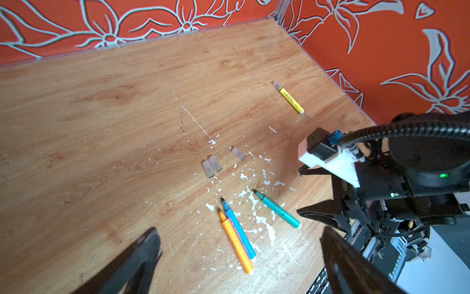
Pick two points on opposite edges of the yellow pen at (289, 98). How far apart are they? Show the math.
Physical span: about 13.6 cm
Edges: (273, 81), (302, 113)
Apparent span = sqrt((302 - 273)^2 + (113 - 81)^2) = 43 px
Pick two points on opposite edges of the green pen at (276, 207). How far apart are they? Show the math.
Physical span: about 12.4 cm
Edges: (253, 190), (300, 226)
Apparent span = sqrt((300 - 253)^2 + (226 - 190)^2) = 59 px
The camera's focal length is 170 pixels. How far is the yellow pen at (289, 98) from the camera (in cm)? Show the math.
Depth = focal length * physical span / apparent span = 170 * 13.6 / 43 = 53.8 cm
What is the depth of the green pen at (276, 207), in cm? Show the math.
Depth = focal length * physical span / apparent span = 170 * 12.4 / 59 = 35.7 cm
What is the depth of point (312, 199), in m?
0.406
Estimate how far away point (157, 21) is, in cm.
50.2
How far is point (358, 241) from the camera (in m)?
0.390
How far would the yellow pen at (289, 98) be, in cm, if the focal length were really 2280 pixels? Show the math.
Depth = focal length * physical span / apparent span = 2280 * 13.6 / 43 = 721.1 cm
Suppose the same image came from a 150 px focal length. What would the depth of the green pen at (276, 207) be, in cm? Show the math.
Depth = focal length * physical span / apparent span = 150 * 12.4 / 59 = 31.5 cm
